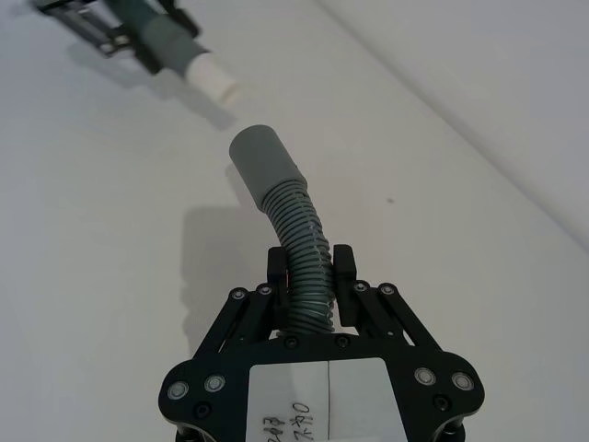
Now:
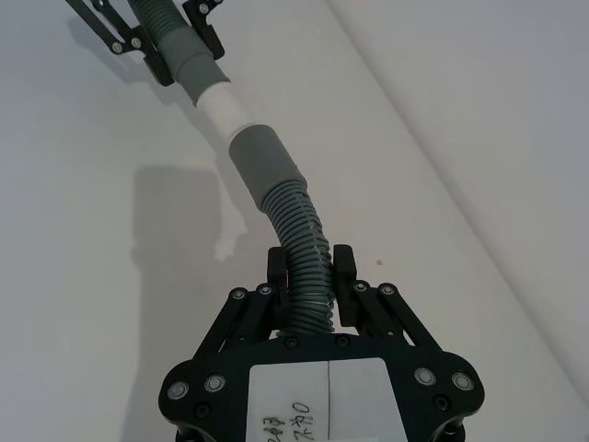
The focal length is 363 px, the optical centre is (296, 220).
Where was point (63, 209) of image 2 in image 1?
[52, 220]
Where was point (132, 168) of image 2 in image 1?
[103, 173]
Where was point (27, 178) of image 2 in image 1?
[16, 204]
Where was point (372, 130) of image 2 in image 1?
[318, 85]
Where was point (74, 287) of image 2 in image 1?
[76, 279]
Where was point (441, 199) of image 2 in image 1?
[403, 126]
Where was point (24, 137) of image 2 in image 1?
[6, 174]
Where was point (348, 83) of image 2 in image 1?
[285, 52]
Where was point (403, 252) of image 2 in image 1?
[375, 181]
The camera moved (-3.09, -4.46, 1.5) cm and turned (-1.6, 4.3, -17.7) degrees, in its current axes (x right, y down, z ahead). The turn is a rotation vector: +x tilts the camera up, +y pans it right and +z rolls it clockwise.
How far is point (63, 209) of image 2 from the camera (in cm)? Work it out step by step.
Same point in image 1: (52, 220)
Lens distortion: small
Corrected for the turn = (52, 220) rotated by (1.6, -4.3, 17.7) degrees = (24, 127)
Shift in y = 127 − 209 = -82 px
Pixels from centre = 127 − 220 = -93 px
Depth = (focal length × move down − pixels from centre × move ahead) / shift = (363 × (-4.46) − (-93) × 1.5) / (-82) = (-1618.98 − (-139.5)) / (-82) = -1479.48 / (-82) = 18.0 cm
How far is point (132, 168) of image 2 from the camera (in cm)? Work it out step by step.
Same point in image 1: (103, 173)
Lens distortion: small
Corrected for the turn = (103, 173) rotated by (1.6, -4.3, 17.7) degrees = (92, 97)
Shift in y = 97 − 168 = -71 px
Pixels from centre = 97 − 220 = -123 px
Depth = (focal length × move down − pixels from centre × move ahead) / shift = (363 × (-4.46) − (-123) × 1.5) / (-71) = (-1618.98 − (-184.5)) / (-71) = -1434.48 / (-71) = 20.2 cm
